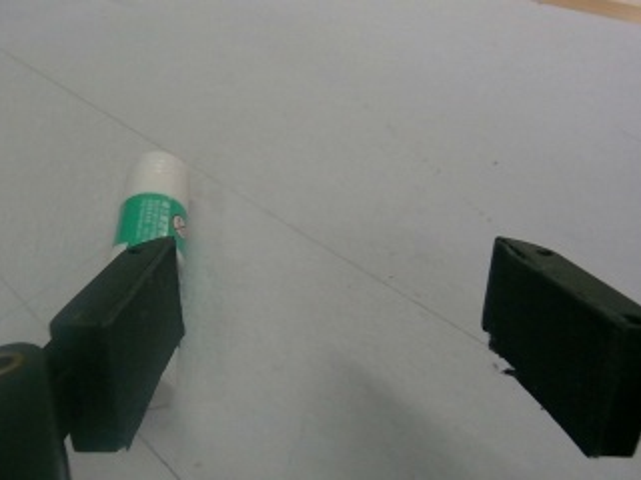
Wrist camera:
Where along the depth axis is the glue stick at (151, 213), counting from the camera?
About 151 mm.
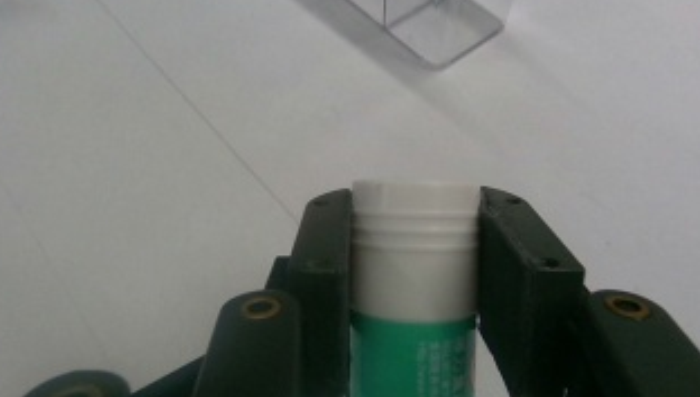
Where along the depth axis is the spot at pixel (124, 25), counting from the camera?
About 284 mm.
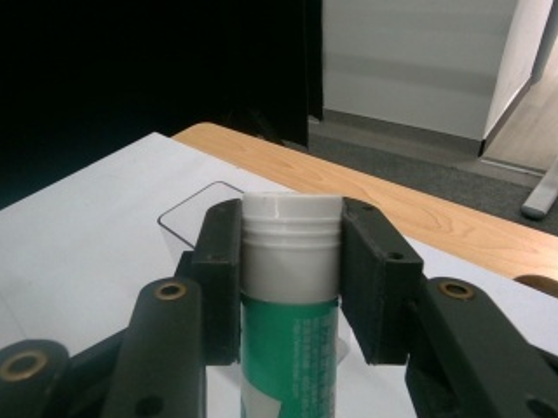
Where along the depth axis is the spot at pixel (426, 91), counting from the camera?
About 1610 mm.
